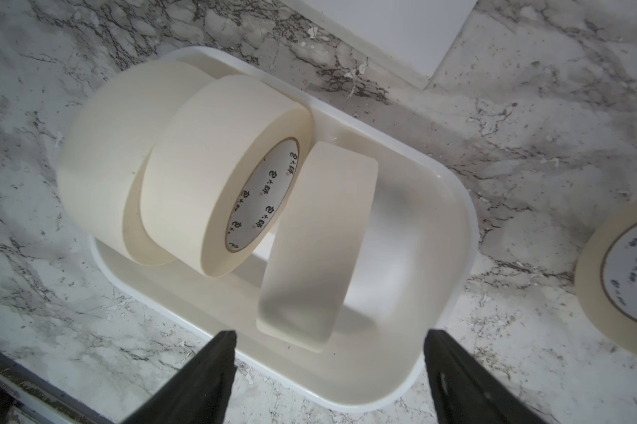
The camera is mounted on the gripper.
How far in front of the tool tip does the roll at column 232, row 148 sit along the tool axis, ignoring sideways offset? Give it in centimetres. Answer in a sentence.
For the fingertips to be even with the roll at column 232, row 148, the arm must advance 4.4 centimetres.
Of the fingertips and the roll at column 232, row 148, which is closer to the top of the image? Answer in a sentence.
The roll at column 232, row 148 is closer to the top edge than the fingertips.
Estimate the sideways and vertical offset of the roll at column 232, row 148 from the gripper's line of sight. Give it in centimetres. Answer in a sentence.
Depth aside, aligning with the roll at column 232, row 148 needs a move of 4.6 centimetres left and 6.4 centimetres up.
